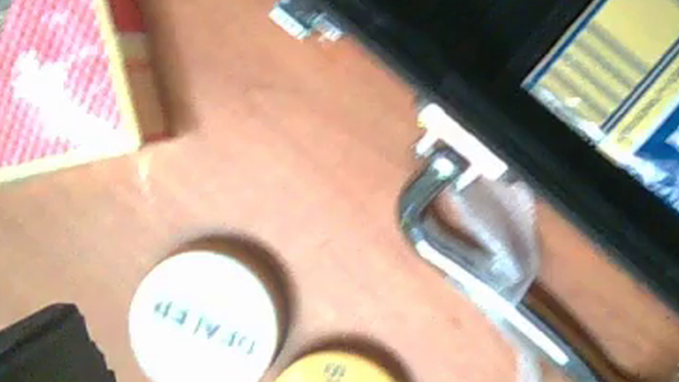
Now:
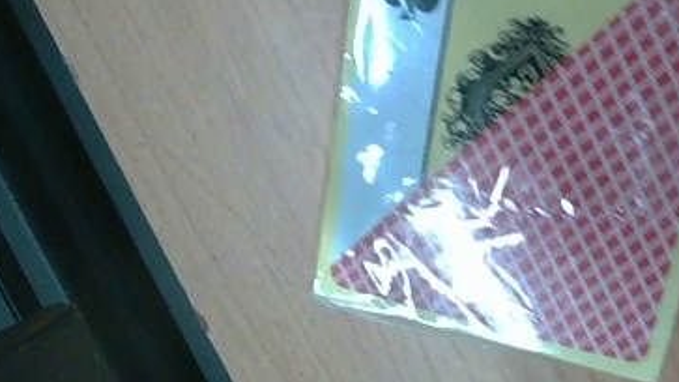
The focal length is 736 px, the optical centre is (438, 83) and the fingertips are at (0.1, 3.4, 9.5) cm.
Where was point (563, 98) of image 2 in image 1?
[24, 9]
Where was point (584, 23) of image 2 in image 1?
out of view
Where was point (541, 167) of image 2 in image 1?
[30, 50]
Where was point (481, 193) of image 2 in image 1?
[9, 80]
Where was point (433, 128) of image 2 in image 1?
out of view
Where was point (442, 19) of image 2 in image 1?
out of view
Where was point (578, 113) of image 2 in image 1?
[34, 13]
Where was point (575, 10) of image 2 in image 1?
out of view
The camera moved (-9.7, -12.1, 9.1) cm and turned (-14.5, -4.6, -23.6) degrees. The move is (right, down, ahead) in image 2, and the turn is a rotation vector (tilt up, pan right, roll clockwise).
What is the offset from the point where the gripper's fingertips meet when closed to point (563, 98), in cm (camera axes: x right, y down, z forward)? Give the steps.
Same point in image 1: (24, 9)
Lens distortion: small
With the camera's turn undone = (24, 9) rotated by (14.5, 4.6, 23.6) degrees = (170, -337)
Disparity in y = -337 - 98 = -435 px
Pixels from centre = -337 - 83 = -420 px
Depth = (focal length × move down - pixels from centre × move ahead) / disparity = (736 × (-12.1) - (-420) × 9.1) / (-435) = (-8905.6 - (-3822)) / (-435) = -5083.6 / (-435) = 11.7 cm
Right of the camera = (x - centre x) × depth / focal length = (563 - 438) × 11.7 / 736 = 2.0 cm
Down from the camera = (y - centre y) × depth / focal length = (98 - 83) × 11.7 / 736 = 0.2 cm
From the fingertips = (right, down, depth) - fingertips = (2.0, 0.2, 11.7) - (0.1, 3.4, 9.5) = (1.9, -3.2, 2.2) cm
Between the fingers? no
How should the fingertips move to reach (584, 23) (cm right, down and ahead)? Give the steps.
Same point in image 1: out of view, so can't triangulate
Depth ≈ 11.3 cm
Right of the camera = (x - centre x) × depth / focal length = (584 - 438) × 11.3 / 736 = 2.2 cm
Down from the camera = (y - centre y) × depth / focal length = (23 - 83) × 11.3 / 736 = -0.9 cm
From the fingertips = (right, down, depth) - fingertips = (2.2, -0.9, 11.3) - (0.1, 3.4, 9.5) = (2.1, -4.3, 1.8) cm
Between the fingers? no
